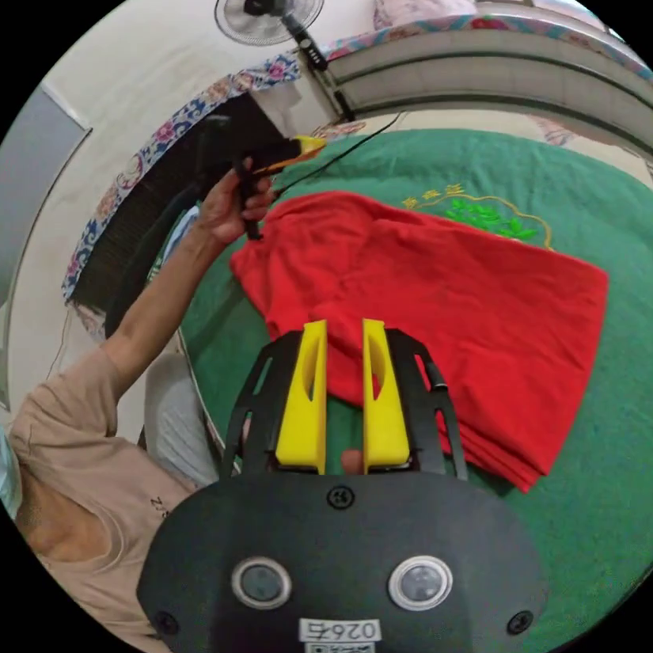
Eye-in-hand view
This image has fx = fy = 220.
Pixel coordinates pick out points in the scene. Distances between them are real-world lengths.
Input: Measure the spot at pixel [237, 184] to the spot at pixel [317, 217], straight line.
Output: 16 cm
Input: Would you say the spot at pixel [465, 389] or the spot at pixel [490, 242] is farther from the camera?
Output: the spot at pixel [490, 242]
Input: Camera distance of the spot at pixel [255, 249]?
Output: 43 cm
